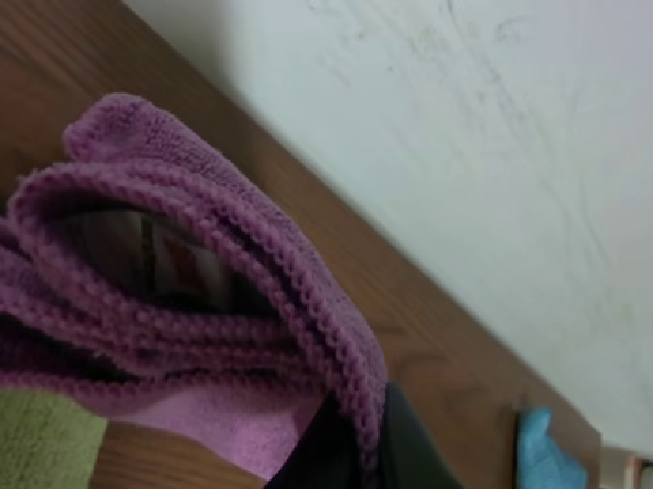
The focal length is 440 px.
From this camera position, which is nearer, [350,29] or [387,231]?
[350,29]

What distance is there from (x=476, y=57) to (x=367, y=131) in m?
0.10

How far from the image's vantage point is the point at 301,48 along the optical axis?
0.950 ft

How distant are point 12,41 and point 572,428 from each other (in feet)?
3.12

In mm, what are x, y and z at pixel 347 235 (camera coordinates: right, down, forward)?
(19, -8, 383)

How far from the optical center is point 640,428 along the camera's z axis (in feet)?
2.92

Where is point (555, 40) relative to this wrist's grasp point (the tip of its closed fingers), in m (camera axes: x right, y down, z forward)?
(0.122, -0.149, 0.141)

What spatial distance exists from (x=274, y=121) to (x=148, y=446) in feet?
0.75

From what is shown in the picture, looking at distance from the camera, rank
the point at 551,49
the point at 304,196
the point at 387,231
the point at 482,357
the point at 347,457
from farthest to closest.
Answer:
the point at 482,357 → the point at 387,231 → the point at 304,196 → the point at 551,49 → the point at 347,457

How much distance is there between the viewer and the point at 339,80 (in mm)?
304

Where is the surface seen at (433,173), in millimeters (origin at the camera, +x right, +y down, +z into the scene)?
(89, -59, 361)

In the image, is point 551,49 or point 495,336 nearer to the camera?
point 551,49

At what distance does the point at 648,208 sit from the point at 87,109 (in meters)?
0.39

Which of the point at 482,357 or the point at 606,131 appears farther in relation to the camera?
the point at 482,357

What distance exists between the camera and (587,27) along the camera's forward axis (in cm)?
22.6

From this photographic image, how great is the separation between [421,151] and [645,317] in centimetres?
36.3

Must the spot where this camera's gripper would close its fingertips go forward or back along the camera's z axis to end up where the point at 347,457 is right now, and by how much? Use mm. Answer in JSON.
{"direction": "back", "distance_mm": 33}

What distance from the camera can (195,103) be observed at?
0.29 meters

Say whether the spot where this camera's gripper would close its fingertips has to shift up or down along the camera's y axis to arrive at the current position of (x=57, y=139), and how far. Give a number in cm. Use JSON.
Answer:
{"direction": "up", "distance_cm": 8.7}

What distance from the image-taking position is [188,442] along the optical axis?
10.53 inches

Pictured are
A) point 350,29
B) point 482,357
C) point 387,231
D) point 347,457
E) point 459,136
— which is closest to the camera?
point 347,457

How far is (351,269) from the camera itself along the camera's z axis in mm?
383

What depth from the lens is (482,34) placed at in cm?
24.7

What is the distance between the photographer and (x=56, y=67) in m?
0.23

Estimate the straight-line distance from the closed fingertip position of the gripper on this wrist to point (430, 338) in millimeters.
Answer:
391

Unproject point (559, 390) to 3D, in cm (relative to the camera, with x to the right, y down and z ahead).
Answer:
(42.1, 26.4, 76.0)

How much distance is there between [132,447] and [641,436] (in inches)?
44.48
